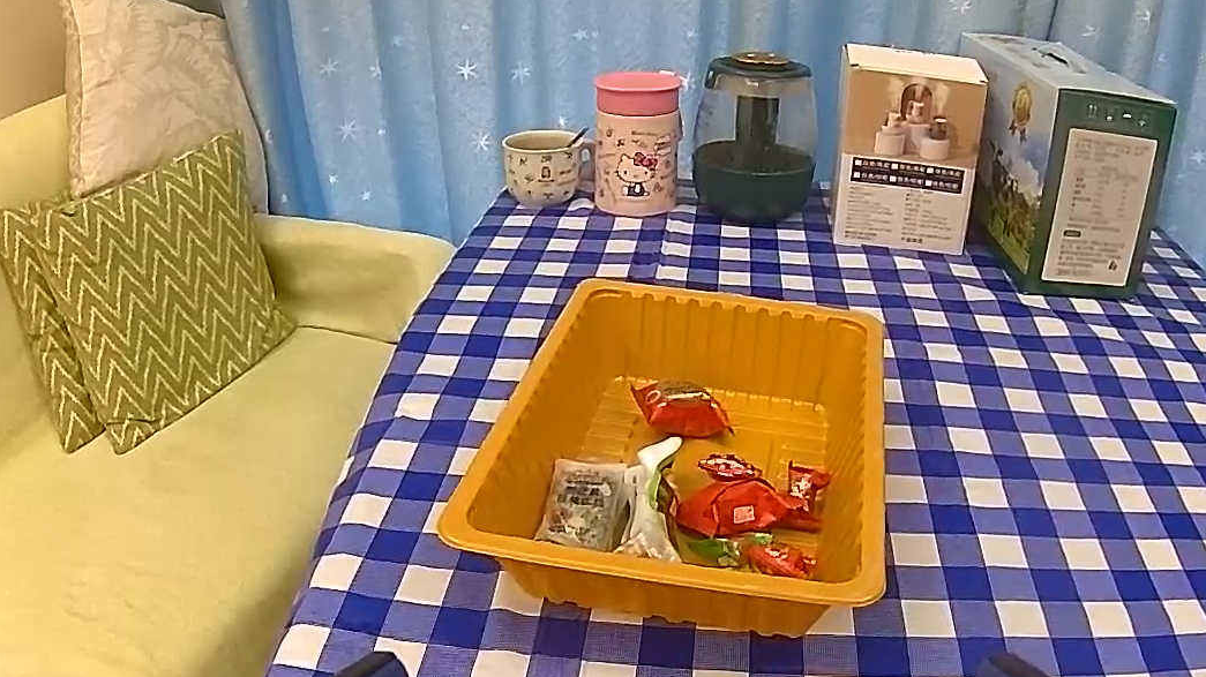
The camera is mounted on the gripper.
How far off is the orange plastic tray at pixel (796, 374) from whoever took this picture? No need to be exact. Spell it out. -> sixty centimetres
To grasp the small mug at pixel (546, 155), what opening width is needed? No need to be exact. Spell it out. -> eight centimetres
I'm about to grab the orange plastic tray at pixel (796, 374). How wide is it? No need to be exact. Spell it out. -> twenty-one centimetres
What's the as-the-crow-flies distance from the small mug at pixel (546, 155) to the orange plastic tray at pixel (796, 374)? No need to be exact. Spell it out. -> forty-one centimetres
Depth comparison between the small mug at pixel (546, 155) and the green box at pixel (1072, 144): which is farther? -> the small mug
